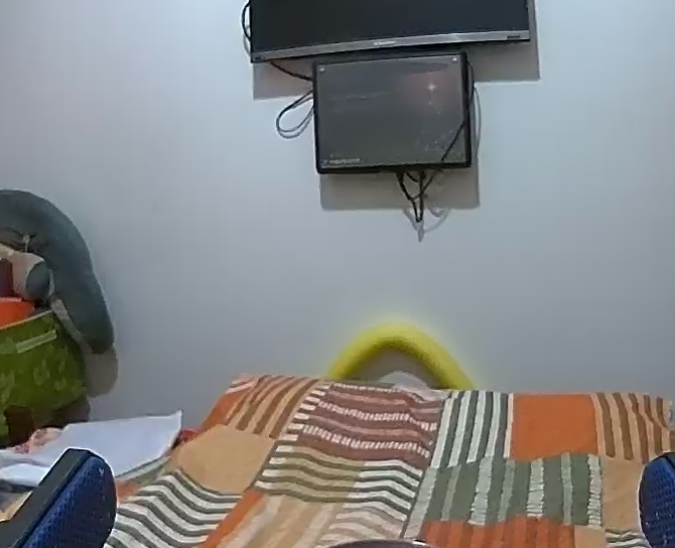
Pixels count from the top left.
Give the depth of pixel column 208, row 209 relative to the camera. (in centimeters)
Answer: 175 cm.
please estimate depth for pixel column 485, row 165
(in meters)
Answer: 1.53 m.
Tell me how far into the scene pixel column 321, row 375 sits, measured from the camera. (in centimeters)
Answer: 173 cm.
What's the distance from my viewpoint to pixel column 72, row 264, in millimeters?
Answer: 1747 mm.
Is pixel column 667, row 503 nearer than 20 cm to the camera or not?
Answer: Yes.
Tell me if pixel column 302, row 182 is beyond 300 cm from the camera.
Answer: No.
